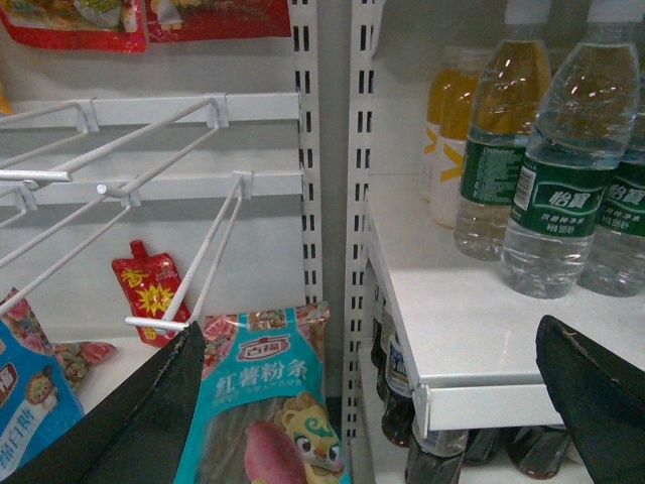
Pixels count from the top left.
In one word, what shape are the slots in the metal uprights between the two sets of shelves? Rectangular
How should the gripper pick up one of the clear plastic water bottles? Grip it gently around the body and keep it upright so the thin plastic isn't crushed.
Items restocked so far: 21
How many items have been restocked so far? 21 items
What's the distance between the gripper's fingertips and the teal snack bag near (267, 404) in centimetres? 42.6cm
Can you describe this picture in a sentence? A gripper's dark fingers frame store shelving, with colorful packets and white hanging bars on the left and bottled drinks on a white shelf on the right.
